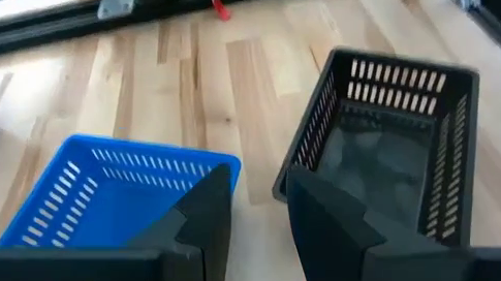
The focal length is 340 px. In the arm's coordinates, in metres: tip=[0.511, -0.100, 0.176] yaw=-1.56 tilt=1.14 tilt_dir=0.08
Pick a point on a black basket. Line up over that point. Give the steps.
Black basket: at (378, 90)
Going straight down, the gripper lands: below the picture
Gap right in the picture ≈ 0.109 m
Gap up in the picture ≈ 0.171 m
Picture right, in the arm's axes = (cos(yaw), sin(yaw)) = (cos(-1.56), sin(-1.56)) = (0.011, -1.000)
Picture up, in the arm's axes = (-sin(yaw), cos(yaw)) = (1.000, 0.011)
Move = gap right × picture right + gap up × picture up = 0.109 × (0.011, -1.000) + 0.171 × (1.000, 0.011) = (0.172, -0.107) m
Target = tip + move = (0.511, -0.100) + (0.172, -0.107) = (0.683, -0.207) m
Length of the move = √(0.172² + (-0.107)²) = 0.203 m
Lined up before moving (within 0.02 m)? 0.203 ≥ 0.02, so no
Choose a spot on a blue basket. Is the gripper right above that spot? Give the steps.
Blue basket: at (113, 183)
Going straight down, the gripper lands: below the picture
Gap right in the picture ≈ -0.144 m
Gap up in the picture ≈ 0.116 m
Picture right, in the arm's axes = (cos(yaw), sin(yaw)) = (cos(-1.56), sin(-1.56)) = (0.011, -1.000)
Picture up, in the arm's axes = (-sin(yaw), cos(yaw)) = (1.000, 0.011)
Move = gap right × picture right + gap up × picture up = -0.144 × (0.011, -1.000) + 0.116 × (1.000, 0.011) = (0.114, 0.145) m
Target = tip + move = (0.511, -0.100) + (0.114, 0.145) = (0.625, 0.045) m
Length of the move = √(0.114² + 0.145²) = 0.184 m
Lined up (within 0.02 m)? 0.184 ≥ 0.02, so no
